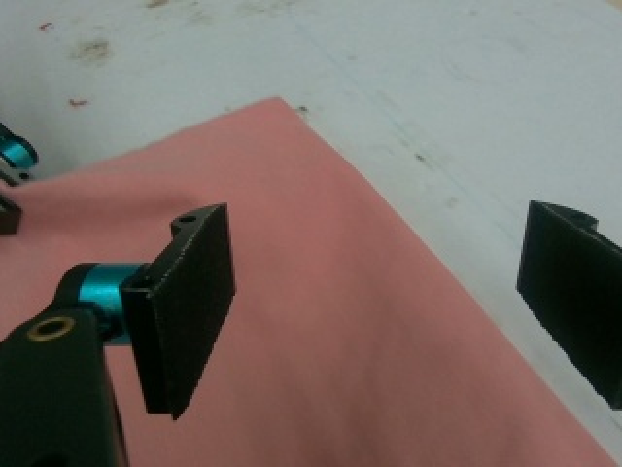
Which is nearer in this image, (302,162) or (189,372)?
(189,372)

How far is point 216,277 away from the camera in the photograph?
10.1 cm

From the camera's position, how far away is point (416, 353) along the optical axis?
0.160m

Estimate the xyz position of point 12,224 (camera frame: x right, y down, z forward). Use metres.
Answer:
(-0.133, -0.004, 0.194)

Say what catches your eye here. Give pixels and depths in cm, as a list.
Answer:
- cloth (331, 341): 16.6 cm

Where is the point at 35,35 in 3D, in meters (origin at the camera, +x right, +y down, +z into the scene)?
(-0.194, -0.139, 0.306)

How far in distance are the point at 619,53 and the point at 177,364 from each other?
0.316 m

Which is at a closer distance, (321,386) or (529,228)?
(529,228)

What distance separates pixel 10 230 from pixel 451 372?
7.83 inches

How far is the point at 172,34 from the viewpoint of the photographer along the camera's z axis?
11.71 inches

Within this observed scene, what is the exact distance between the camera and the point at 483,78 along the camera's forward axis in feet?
0.824

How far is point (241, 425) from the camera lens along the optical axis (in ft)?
0.499

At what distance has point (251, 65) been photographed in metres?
0.273

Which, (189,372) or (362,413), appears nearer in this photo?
(189,372)

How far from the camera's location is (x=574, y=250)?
3.42 inches

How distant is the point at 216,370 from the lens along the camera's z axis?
0.539ft

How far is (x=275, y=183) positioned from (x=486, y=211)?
10.5 centimetres

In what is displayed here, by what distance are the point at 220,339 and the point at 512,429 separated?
0.112 meters
